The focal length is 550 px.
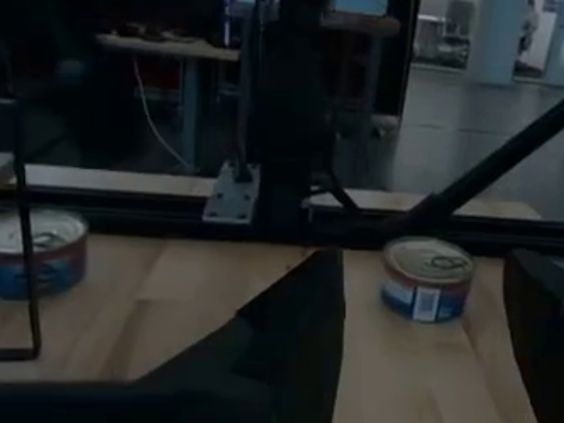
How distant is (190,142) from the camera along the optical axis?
126.77 inches

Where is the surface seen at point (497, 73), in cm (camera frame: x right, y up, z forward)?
(175.1, 112.9, 421.6)

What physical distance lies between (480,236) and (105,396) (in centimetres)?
62.0

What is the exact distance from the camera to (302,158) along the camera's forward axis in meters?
0.58

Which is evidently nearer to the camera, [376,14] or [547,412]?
[547,412]

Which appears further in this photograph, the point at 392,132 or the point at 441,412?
the point at 392,132

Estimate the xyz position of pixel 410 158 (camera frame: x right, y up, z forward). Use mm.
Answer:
(814, 336, 3386)

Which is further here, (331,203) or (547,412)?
(331,203)

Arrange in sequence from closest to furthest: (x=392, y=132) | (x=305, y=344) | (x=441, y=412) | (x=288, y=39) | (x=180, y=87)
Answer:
(x=305, y=344) < (x=441, y=412) < (x=288, y=39) < (x=180, y=87) < (x=392, y=132)

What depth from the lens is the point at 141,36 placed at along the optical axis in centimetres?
272.4

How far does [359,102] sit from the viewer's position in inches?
126.00

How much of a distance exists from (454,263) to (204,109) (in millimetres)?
2820

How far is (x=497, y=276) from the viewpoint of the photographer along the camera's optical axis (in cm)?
56.3

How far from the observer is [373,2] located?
2.40 metres

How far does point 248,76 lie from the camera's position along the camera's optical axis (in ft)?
1.84

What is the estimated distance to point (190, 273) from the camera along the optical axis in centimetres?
53.6

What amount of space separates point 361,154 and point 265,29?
9.220 ft

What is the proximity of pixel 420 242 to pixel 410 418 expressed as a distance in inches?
7.59

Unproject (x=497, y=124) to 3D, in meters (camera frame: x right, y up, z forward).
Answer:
(1.708, 0.693, 4.133)

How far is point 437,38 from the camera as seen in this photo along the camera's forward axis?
4.17m

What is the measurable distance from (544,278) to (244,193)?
0.58m

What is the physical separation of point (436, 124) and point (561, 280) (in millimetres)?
4118

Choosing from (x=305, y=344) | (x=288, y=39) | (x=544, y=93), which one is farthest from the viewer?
(x=544, y=93)
